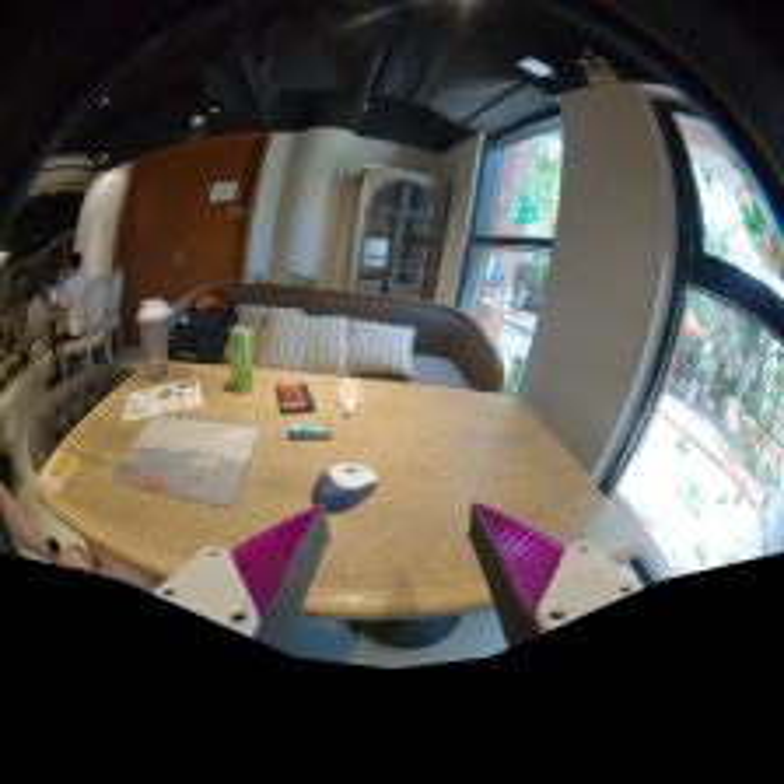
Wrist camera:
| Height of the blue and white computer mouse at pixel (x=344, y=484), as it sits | 0.035m |
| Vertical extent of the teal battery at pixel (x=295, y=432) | 0.019m |
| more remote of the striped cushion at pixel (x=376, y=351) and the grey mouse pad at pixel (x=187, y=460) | The striped cushion |
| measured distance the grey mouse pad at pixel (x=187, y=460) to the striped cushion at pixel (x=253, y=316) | 1.308m |
